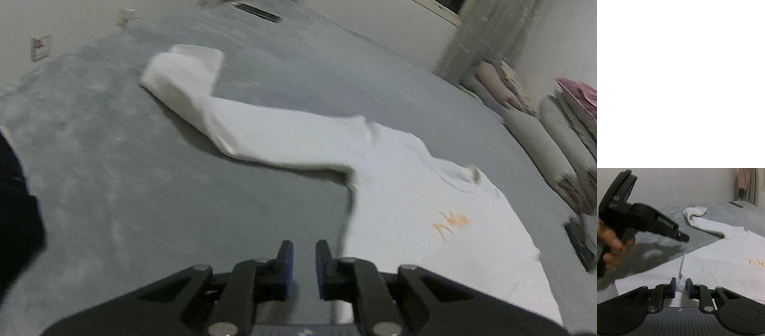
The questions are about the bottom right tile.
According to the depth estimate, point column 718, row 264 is 20cm from the camera.
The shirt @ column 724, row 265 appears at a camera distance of 20cm.
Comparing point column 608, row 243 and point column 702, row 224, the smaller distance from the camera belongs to point column 608, row 243.
